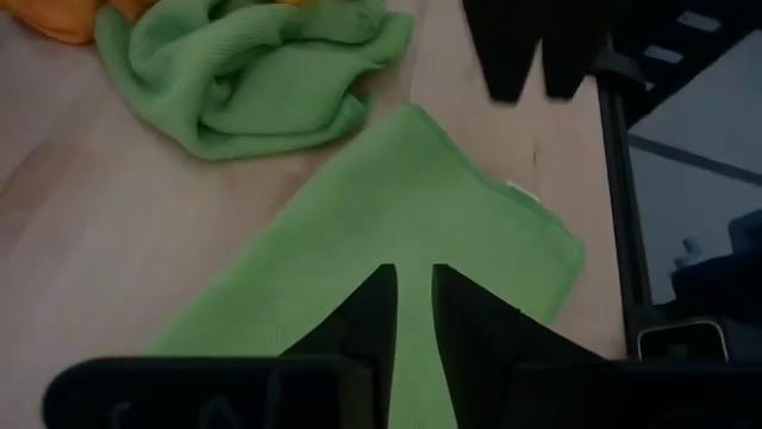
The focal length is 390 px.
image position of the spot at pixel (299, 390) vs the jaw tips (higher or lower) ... lower
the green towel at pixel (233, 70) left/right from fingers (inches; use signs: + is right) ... -3.8
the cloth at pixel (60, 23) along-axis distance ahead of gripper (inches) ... 6.0
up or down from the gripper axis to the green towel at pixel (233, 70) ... up
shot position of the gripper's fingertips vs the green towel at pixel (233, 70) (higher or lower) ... lower
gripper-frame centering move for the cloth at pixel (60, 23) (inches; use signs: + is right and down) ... (-7.9, -3.4)
